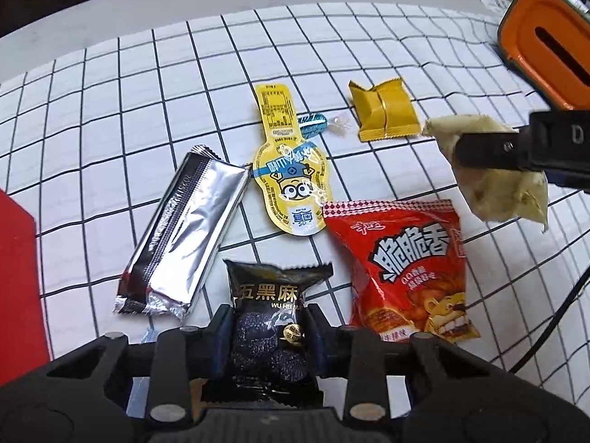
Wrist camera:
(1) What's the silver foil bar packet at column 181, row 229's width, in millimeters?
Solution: Around 46 mm, I'd say.
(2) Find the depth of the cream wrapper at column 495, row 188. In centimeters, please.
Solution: It's 15 cm away.
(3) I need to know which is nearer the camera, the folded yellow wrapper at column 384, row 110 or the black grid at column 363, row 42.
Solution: The folded yellow wrapper, it seems.
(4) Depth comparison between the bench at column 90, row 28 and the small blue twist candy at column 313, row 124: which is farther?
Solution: The bench, I'd say.
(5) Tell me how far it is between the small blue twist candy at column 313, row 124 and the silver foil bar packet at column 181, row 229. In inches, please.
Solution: Around 5 in.
